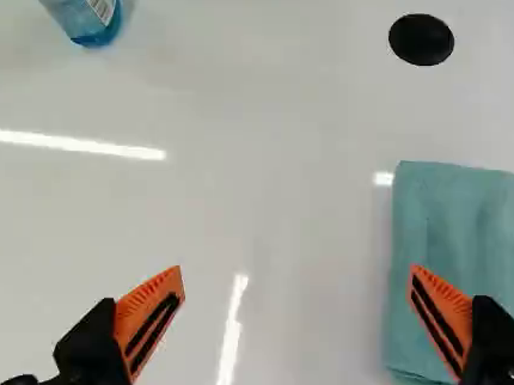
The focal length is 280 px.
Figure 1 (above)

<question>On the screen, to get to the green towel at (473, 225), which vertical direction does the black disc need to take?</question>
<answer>down</answer>
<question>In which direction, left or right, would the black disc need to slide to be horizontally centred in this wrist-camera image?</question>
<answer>left</answer>
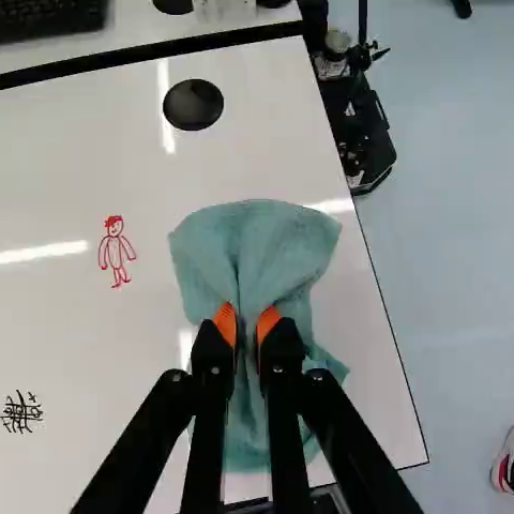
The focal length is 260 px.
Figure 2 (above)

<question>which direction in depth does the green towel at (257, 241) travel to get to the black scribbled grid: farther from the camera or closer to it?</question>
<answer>farther</answer>
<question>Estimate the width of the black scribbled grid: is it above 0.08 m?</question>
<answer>no</answer>
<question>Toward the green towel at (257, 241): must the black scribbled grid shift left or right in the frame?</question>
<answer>right</answer>
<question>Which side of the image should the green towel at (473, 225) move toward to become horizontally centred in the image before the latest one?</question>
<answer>left</answer>
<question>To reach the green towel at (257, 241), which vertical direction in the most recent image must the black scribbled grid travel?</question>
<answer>up</answer>
